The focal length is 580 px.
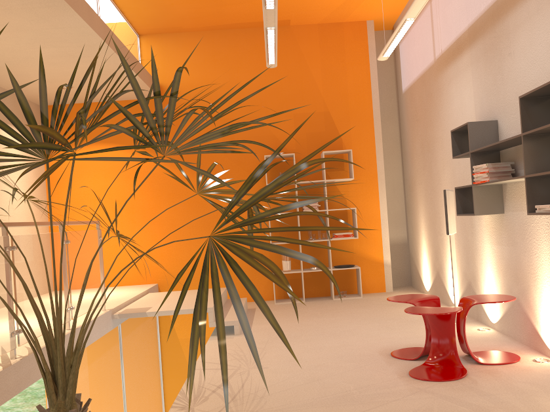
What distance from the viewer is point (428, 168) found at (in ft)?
23.4

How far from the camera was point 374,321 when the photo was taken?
237 inches

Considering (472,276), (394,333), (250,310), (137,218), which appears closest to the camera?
(394,333)

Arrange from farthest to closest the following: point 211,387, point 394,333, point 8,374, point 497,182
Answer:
point 394,333 > point 497,182 > point 211,387 > point 8,374

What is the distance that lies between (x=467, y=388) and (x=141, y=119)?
8.36 feet

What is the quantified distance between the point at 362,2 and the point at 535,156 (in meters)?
4.39

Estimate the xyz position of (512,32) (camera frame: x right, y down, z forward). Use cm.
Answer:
(183, -133, 445)

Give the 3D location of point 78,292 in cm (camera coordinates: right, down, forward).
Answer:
(-170, 75, 505)

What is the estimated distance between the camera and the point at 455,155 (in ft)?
17.5

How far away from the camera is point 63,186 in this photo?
26.9 feet

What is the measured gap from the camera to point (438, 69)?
21.2 feet

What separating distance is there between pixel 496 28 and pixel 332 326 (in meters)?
3.19

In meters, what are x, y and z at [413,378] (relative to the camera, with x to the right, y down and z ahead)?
(0.94, 1.17, 3.91)

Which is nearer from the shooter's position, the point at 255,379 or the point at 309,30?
the point at 255,379

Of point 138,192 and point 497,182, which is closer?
point 497,182

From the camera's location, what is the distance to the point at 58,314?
275cm

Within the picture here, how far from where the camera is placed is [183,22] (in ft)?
25.7

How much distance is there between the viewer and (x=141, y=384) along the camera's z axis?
277 inches

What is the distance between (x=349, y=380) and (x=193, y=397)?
1068mm

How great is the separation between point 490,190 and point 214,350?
110 inches

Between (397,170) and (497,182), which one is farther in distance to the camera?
(397,170)

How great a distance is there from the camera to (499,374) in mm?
3849

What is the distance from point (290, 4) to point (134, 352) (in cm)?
469
